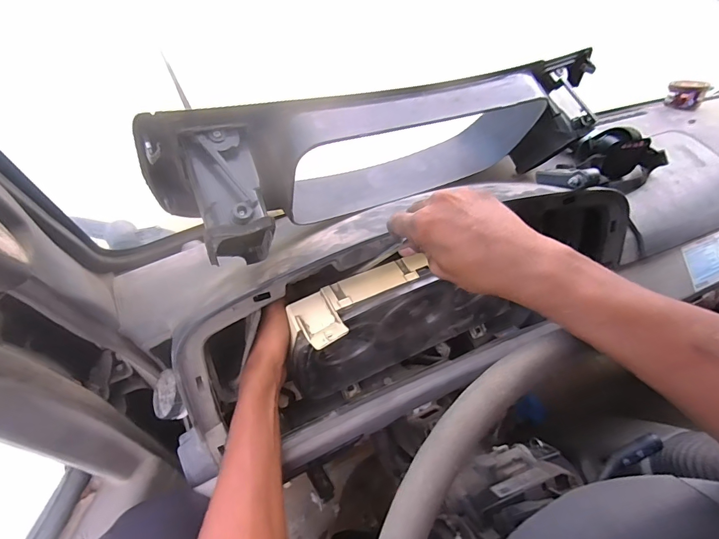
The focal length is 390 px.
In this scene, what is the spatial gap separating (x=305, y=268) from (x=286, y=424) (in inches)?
8.83

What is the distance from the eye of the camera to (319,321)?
0.442 meters

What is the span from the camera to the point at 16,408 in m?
0.354

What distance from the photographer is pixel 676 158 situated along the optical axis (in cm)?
67.3

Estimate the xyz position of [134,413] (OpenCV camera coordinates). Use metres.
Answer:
(-0.340, 0.219, 0.592)

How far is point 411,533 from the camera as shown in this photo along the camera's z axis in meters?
0.244

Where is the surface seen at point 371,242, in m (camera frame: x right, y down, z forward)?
(0.013, -0.029, 0.425)

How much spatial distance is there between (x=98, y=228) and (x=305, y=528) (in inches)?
29.06

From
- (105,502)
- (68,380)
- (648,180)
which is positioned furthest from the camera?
(648,180)

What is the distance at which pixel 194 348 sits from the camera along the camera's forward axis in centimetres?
37.1

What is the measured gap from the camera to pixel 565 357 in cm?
29.2

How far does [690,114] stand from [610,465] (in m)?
0.726

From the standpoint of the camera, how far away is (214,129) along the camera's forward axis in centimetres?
33.8

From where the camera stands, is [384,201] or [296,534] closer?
[384,201]

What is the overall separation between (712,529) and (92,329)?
24.29 inches

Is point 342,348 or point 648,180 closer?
point 342,348

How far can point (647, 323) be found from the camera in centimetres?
26.7

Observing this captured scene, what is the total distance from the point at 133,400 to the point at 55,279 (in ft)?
1.061

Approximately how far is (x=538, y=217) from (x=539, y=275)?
0.303 meters

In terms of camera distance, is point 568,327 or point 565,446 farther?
point 565,446

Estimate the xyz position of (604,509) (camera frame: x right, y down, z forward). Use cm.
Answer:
(22.2, 21.8, 35.5)

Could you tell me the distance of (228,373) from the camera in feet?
1.531

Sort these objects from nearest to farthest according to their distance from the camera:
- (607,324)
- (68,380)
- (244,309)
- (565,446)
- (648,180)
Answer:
(607,324)
(244,309)
(68,380)
(648,180)
(565,446)
